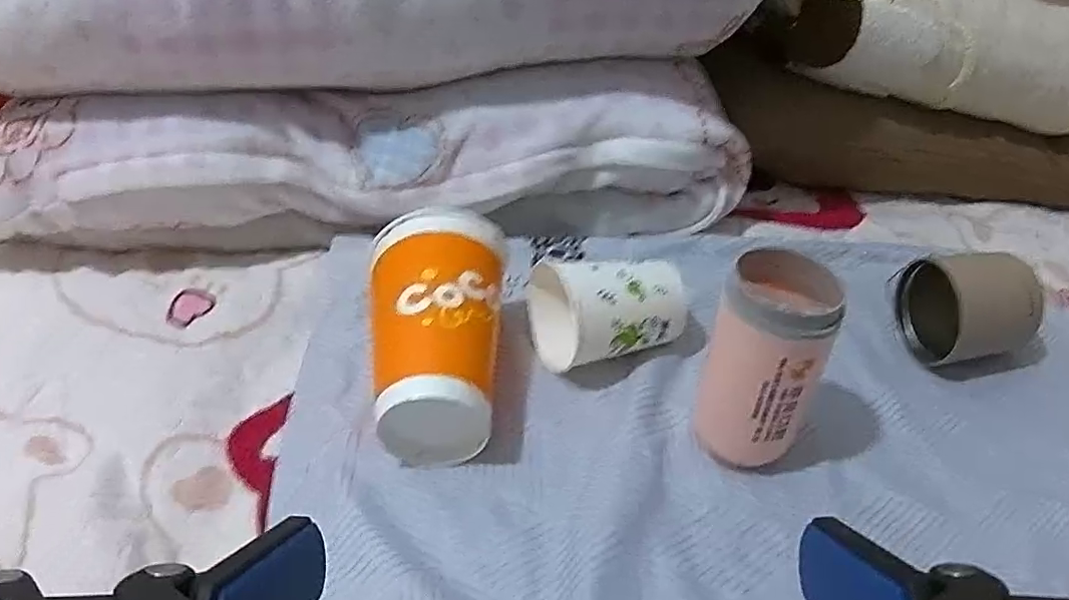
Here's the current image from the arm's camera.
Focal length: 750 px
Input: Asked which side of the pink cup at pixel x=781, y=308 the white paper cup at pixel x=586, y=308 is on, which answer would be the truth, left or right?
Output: left
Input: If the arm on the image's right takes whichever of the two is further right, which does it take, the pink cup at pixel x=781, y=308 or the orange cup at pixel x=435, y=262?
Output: the pink cup
